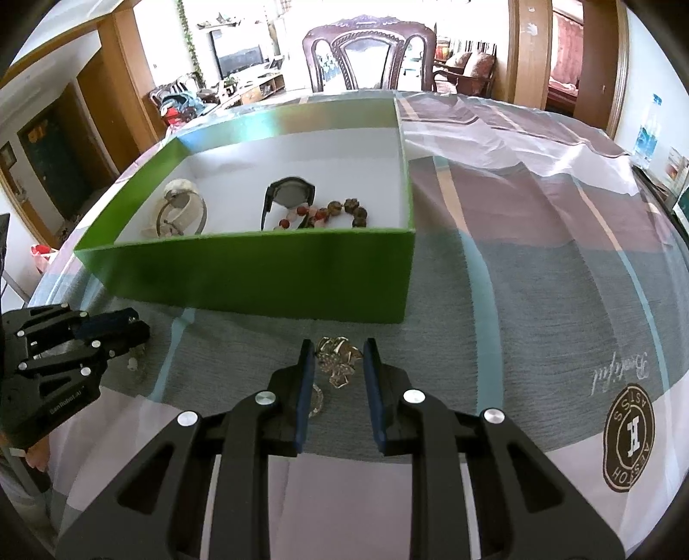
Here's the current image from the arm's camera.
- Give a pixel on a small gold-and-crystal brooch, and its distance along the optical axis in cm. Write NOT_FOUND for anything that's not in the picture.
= [338, 359], 13 centimetres
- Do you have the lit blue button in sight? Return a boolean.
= False
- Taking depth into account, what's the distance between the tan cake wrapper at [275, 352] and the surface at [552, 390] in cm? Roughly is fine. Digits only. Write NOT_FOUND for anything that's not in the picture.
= NOT_FOUND
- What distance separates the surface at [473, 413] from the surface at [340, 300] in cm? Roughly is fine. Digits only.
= 10
